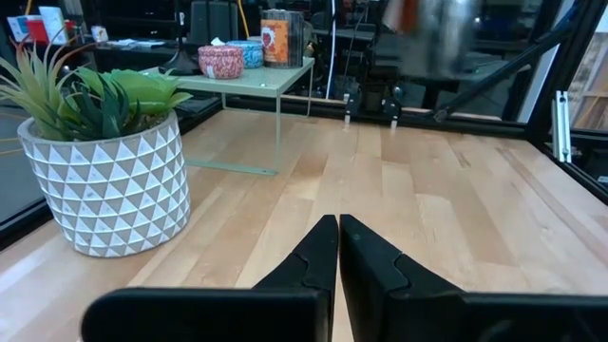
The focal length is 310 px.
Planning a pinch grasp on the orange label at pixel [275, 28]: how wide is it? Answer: ~4.3 cm.
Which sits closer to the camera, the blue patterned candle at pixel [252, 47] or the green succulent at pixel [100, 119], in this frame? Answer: The green succulent.
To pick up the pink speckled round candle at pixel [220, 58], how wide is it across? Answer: ~4.2 cm.
